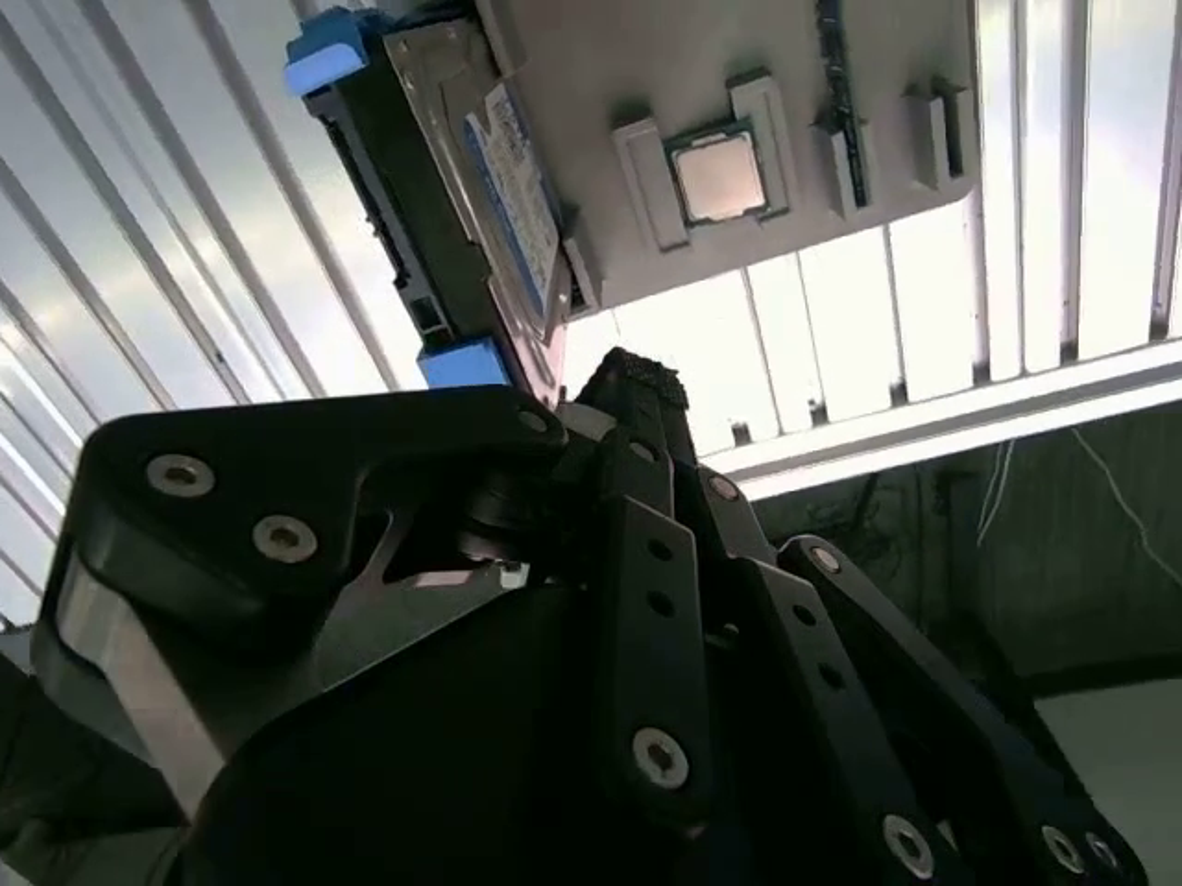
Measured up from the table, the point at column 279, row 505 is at 0.266 metres.
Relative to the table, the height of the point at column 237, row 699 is 0.283 metres.
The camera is 0.326 metres above the table.
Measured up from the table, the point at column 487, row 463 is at 0.239 metres.
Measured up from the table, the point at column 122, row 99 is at 0.000 metres.
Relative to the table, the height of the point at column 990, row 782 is 0.272 metres.
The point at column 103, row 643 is 0.278 metres above the table.
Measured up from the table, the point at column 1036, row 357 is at 0.000 metres.
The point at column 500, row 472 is 0.238 metres above the table.
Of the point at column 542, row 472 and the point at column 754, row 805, the point at column 542, row 472 is lower.
